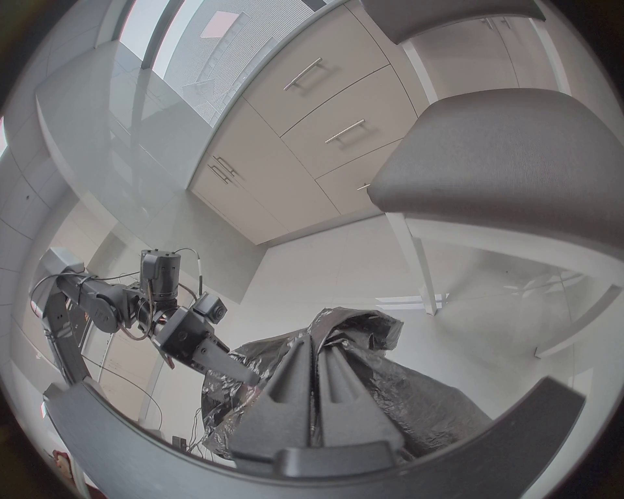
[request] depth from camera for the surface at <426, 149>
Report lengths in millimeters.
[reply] Close to 148 millimeters.
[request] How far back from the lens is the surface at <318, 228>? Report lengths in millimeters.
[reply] That's 1035 millimeters.
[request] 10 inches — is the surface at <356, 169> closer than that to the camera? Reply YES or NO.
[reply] NO
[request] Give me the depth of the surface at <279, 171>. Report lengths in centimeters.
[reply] The depth is 69.8 centimeters.
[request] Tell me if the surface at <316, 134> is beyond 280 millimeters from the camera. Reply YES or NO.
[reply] YES
